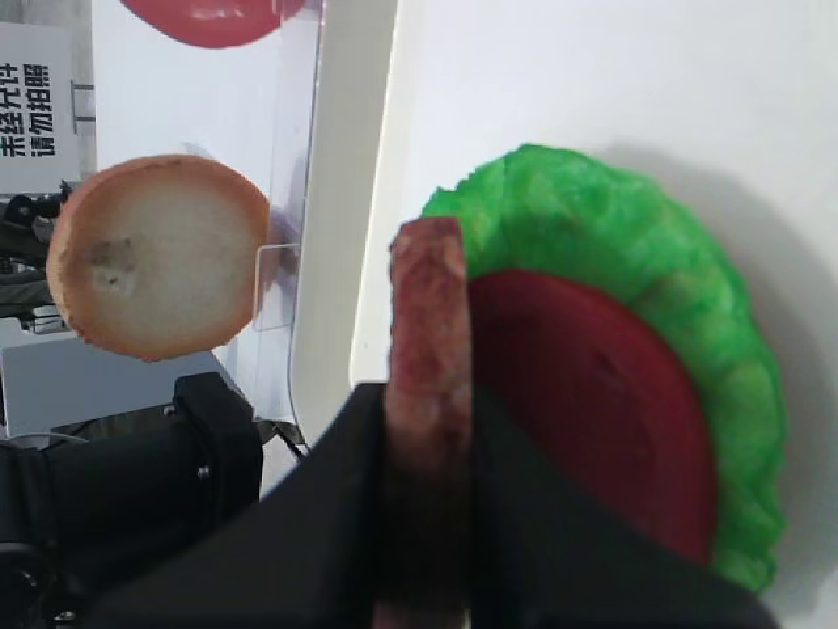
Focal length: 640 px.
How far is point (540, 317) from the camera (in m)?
0.145
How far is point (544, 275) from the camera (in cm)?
14.5
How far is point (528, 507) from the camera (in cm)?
7.6
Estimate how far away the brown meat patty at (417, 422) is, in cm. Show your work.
True span ≈ 1.4 cm
Edge pixels: (384, 421), (471, 426)
Apparent span = √((471 - 384)² + (426 - 421)²) = 87 px
Distance = focal length · true span / apparent span = 640 · 1.4 / 87 = 10.3 cm
